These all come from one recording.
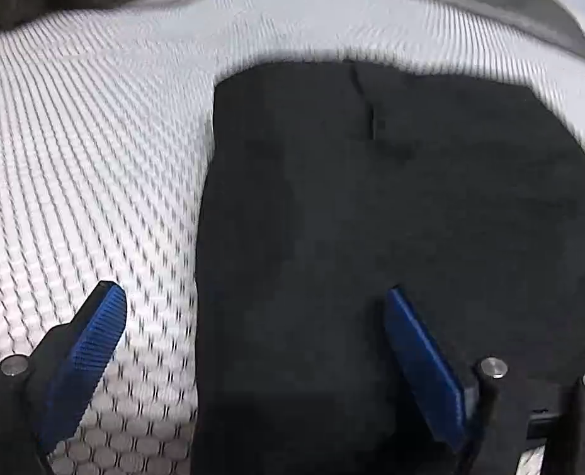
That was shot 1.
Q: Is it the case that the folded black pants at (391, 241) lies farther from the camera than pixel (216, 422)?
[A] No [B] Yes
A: [B]
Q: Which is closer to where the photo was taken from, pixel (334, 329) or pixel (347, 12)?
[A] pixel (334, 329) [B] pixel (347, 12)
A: [A]
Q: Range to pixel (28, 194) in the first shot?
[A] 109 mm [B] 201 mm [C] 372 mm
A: [B]
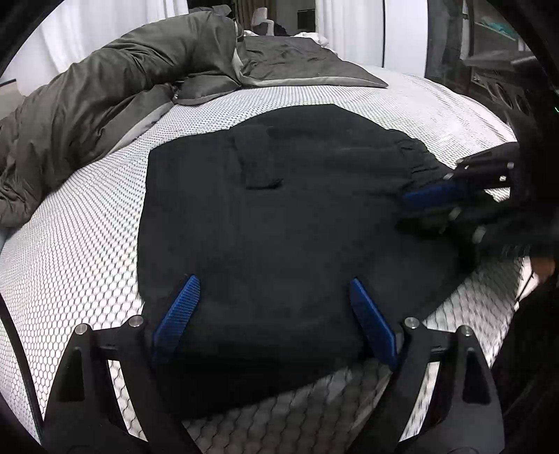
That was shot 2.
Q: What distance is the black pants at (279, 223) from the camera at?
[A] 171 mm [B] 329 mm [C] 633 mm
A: [A]
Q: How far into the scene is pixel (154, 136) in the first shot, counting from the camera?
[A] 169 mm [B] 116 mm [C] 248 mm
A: [C]
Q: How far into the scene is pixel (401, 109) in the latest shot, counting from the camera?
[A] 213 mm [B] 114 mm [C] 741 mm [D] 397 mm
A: [D]
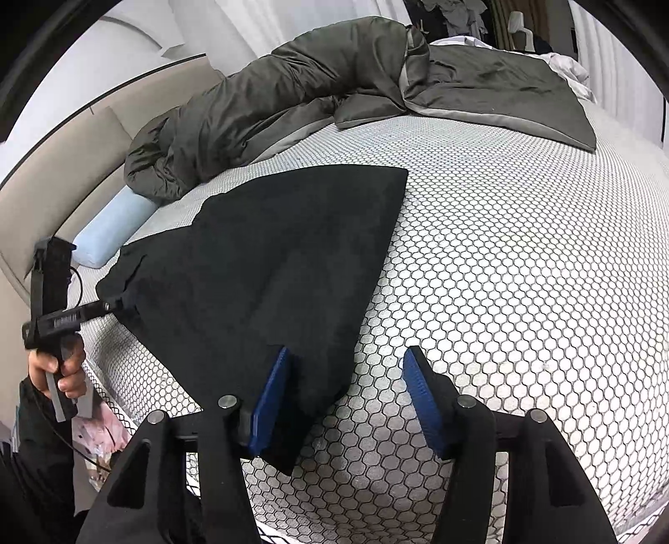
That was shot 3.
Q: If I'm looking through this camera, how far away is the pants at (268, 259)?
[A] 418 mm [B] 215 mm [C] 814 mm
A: [B]
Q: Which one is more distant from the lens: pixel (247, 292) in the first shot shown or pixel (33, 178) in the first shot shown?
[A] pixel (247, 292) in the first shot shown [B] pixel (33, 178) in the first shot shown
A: [B]
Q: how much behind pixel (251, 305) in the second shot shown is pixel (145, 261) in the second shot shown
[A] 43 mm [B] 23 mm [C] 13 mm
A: [B]
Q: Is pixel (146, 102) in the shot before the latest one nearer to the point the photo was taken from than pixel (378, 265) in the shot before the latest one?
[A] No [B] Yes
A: [A]
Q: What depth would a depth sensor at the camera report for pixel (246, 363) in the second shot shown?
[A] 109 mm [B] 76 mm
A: [A]
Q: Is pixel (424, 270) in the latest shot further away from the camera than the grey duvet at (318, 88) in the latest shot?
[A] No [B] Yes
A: [A]
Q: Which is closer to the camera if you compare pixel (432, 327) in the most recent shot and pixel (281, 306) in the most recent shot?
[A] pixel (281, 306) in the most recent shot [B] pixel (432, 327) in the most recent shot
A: [B]
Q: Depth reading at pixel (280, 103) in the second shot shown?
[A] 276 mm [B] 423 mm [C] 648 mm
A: [B]
